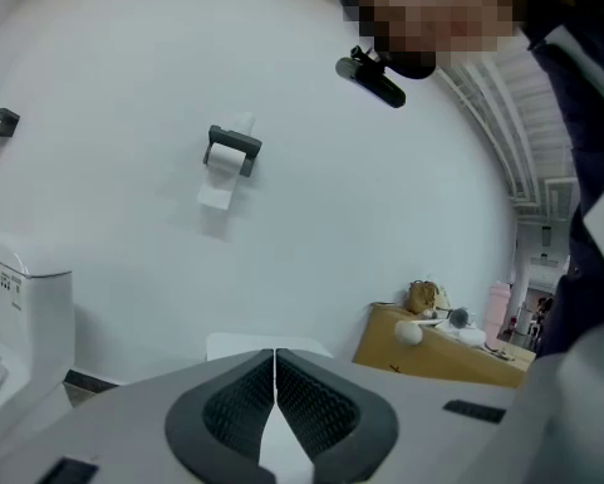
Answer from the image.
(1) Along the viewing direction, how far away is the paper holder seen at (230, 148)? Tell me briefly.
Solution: Measured from the camera, the paper holder seen at (230, 148) is 20.7 inches away.
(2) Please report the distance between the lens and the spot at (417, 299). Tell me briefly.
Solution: Relative to the camera, the spot at (417, 299) sits at a depth of 36.9 inches.
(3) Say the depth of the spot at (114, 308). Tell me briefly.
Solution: The camera sees the spot at (114, 308) at a depth of 17.7 inches.
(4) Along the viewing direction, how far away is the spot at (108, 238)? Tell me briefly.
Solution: Along the camera's viewing axis, the spot at (108, 238) is 17.6 inches out.
